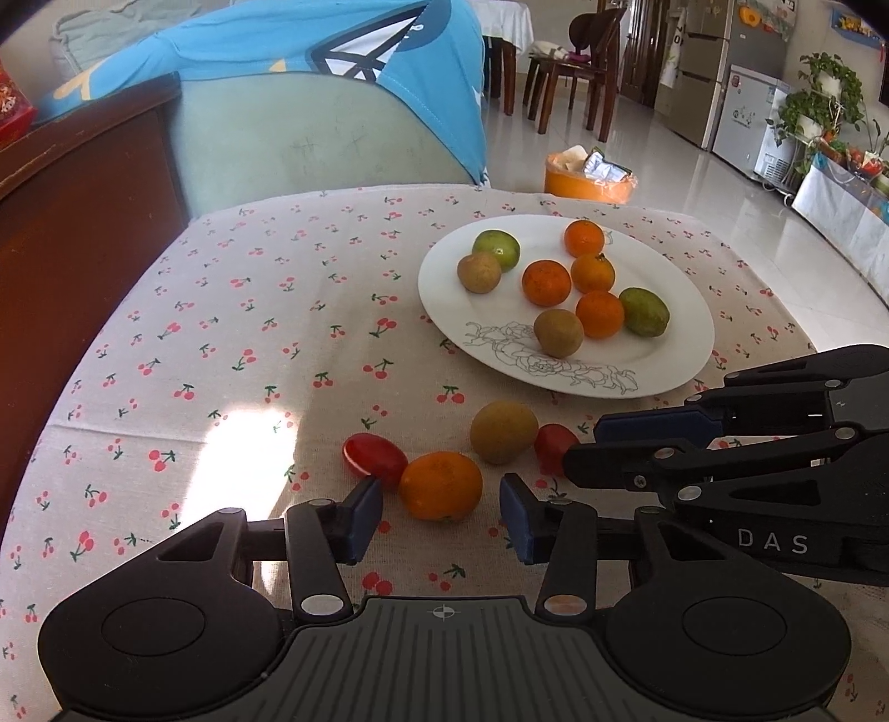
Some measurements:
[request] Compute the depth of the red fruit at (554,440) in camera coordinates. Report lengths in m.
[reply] 0.18m.
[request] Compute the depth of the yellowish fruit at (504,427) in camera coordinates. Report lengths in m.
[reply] 0.18m.
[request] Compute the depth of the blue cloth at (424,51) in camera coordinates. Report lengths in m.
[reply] 0.28m.
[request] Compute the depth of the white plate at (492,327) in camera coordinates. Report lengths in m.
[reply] 0.24m.
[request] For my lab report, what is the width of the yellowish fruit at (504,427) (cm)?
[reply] 3cm.
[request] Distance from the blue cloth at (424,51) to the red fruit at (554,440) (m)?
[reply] 0.34m.
